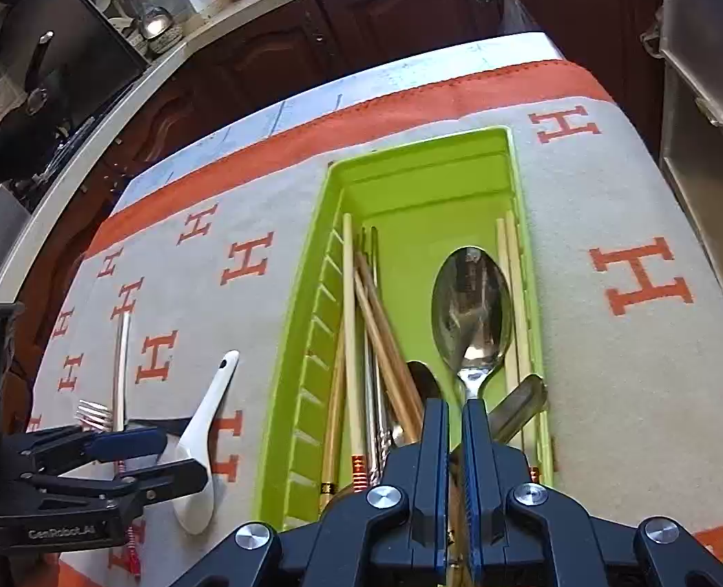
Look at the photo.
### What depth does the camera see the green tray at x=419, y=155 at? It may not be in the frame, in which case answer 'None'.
25.4 cm.

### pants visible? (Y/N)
N.

